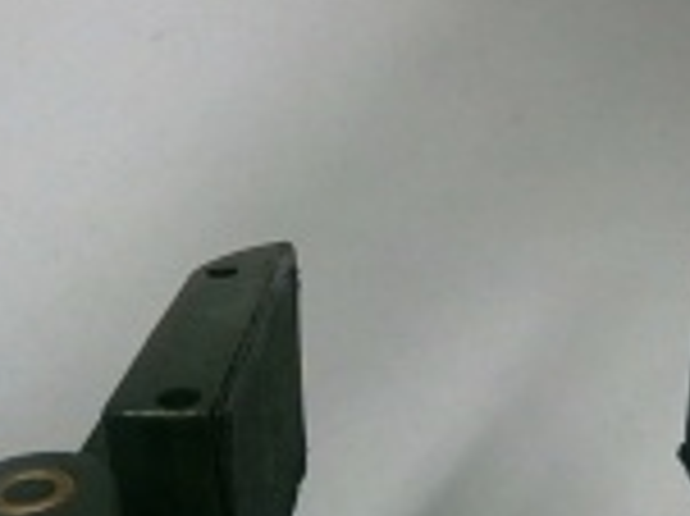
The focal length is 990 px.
Question: For this image, determine the depth of the surface at x=463, y=111. Report lengths in cm.
Answer: 17.3 cm

Question: Estimate, in the real 3D scene, the distance from the surface at x=381, y=440 to the surface at x=345, y=79. Report lengths in cm.
Answer: 6.8 cm

Question: I'd like the distance from the camera to the surface at x=244, y=66. Report lengths in cm.
Answer: 17.8 cm

Question: What is the depth value of the surface at x=372, y=134? Report lengths in cm.
Answer: 17.0 cm

Question: distance the surface at x=134, y=262 and the surface at x=463, y=111
Report lengths in cm.
Answer: 6.1 cm

Question: I want to know how far the surface at x=381, y=440 is from the camera. Report lengths in cm.
Answer: 13.9 cm

